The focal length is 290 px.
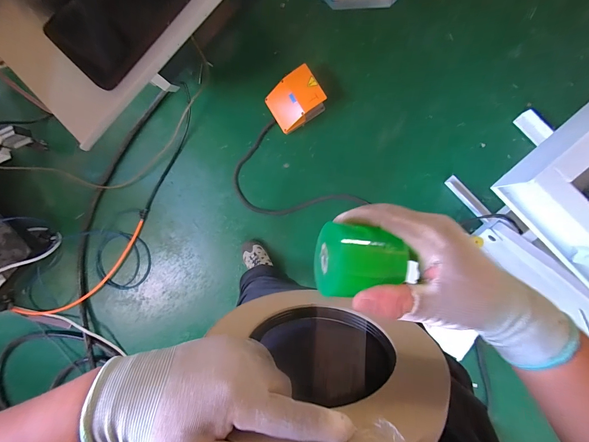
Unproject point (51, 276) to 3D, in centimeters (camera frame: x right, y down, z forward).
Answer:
(-120.9, 27.7, 143.9)

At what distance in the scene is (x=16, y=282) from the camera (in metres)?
1.415

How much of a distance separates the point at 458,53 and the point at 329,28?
59.8 centimetres

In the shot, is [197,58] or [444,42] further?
[444,42]

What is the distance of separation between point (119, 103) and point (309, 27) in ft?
4.539

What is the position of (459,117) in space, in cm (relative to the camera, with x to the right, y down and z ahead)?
(73.3, -45.9, 128.4)

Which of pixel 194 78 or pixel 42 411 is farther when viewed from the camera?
pixel 194 78

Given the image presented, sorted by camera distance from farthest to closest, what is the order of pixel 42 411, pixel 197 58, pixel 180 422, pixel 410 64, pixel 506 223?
1. pixel 410 64
2. pixel 506 223
3. pixel 197 58
4. pixel 42 411
5. pixel 180 422

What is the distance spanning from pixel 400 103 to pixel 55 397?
4.839 ft

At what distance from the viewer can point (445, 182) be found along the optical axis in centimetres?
127.6

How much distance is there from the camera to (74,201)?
4.859 ft

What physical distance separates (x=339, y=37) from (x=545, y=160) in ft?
3.620

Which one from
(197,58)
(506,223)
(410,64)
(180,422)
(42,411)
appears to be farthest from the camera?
(410,64)

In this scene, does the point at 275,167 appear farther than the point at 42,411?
Yes

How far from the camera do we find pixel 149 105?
130.8 centimetres

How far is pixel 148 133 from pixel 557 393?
156.5cm

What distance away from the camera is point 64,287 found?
1.491m

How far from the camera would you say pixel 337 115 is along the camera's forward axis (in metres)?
1.361

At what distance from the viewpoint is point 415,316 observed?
0.207 m

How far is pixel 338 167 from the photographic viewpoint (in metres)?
1.326

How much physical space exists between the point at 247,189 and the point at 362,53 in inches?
32.74

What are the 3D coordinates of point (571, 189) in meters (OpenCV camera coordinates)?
(0.473, -0.054, 0.495)

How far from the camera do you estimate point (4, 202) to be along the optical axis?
134.0 centimetres
